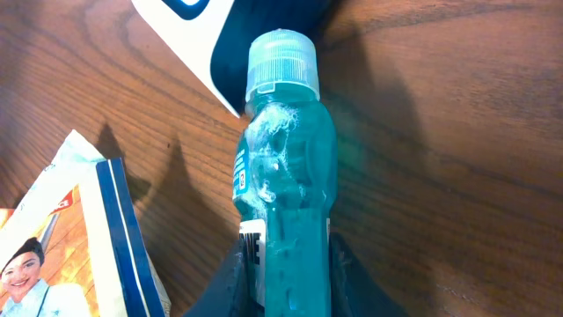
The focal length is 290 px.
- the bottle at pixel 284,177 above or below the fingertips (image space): above
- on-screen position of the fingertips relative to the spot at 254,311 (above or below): above
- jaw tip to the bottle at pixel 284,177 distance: 1.4 in
